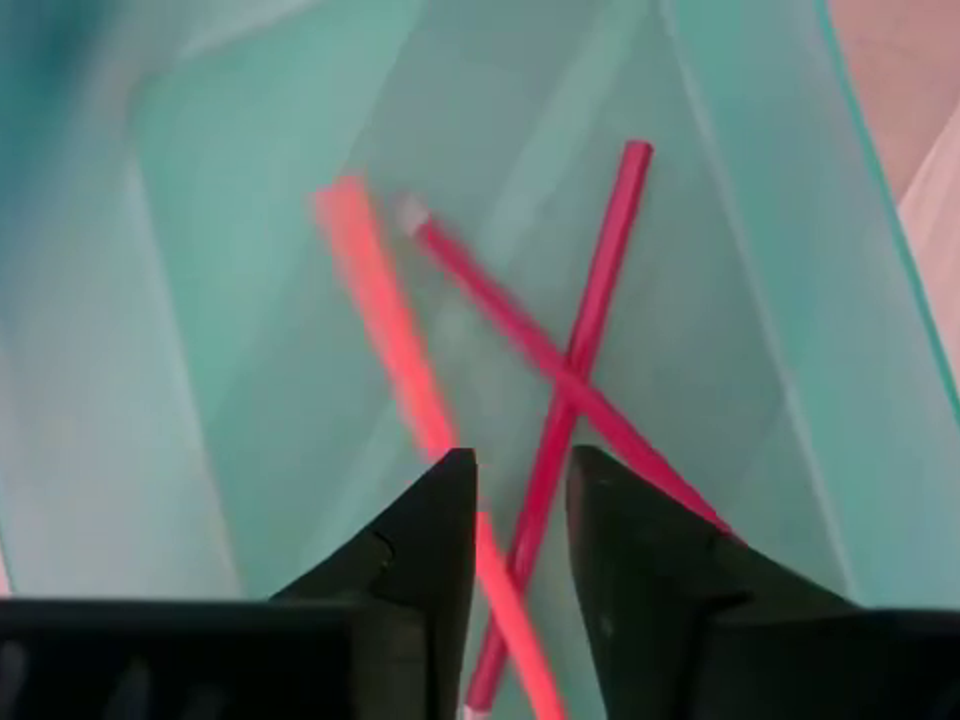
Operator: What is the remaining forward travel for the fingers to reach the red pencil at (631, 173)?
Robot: About 88 millimetres, forward only.
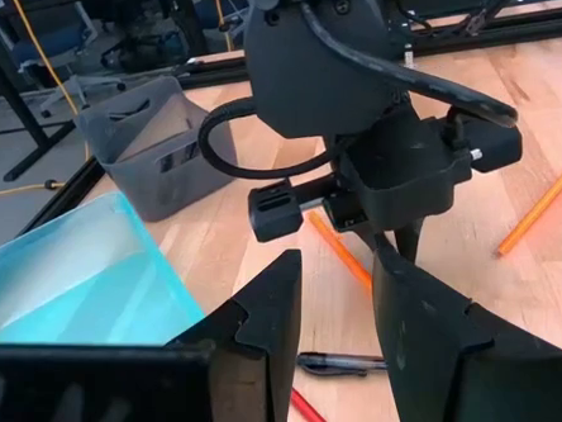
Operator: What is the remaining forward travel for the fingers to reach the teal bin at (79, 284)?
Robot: About 241 millimetres, forward only.
